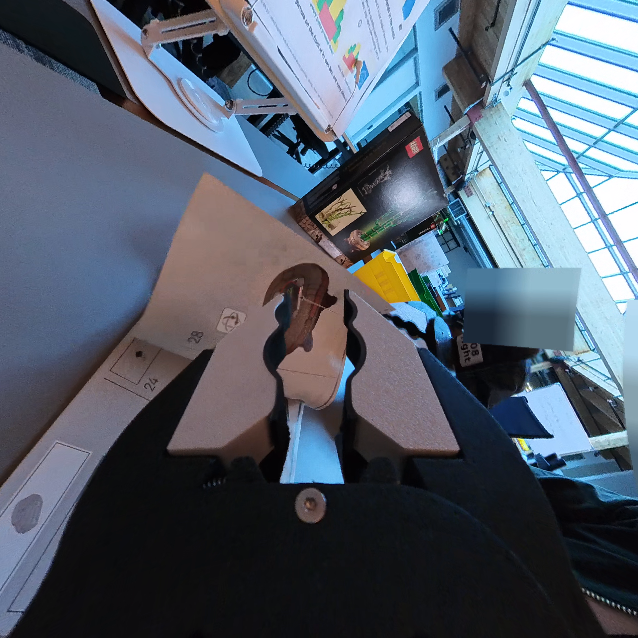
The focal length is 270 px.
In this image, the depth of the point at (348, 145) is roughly 289.9 cm.
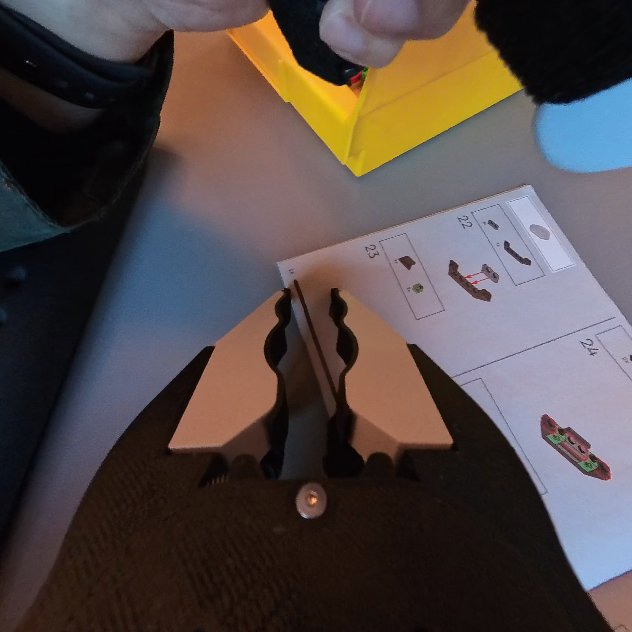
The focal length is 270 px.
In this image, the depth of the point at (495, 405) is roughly 13.9 cm.
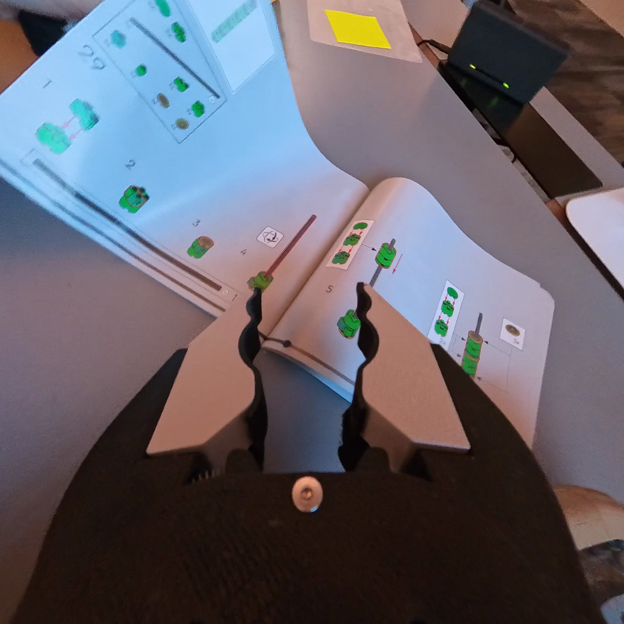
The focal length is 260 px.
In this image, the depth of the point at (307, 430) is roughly 15.8 cm.
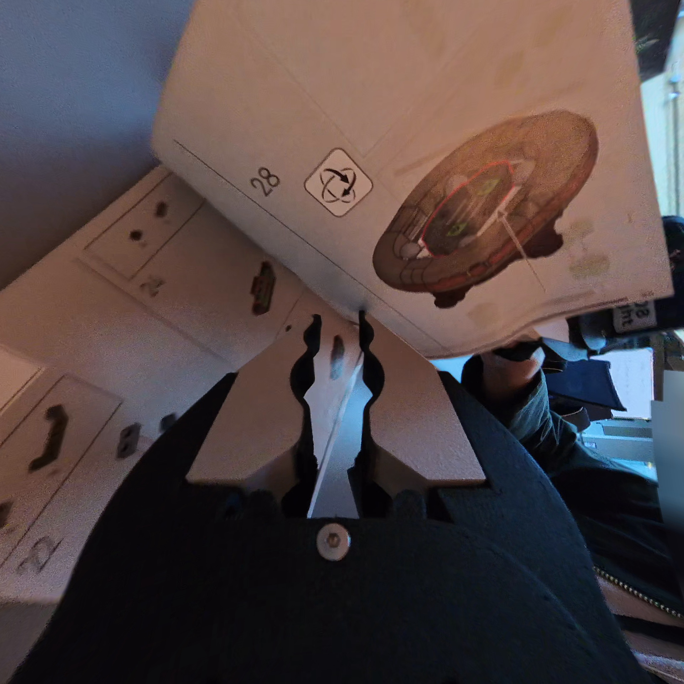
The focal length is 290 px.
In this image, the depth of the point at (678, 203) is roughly 376.4 cm.
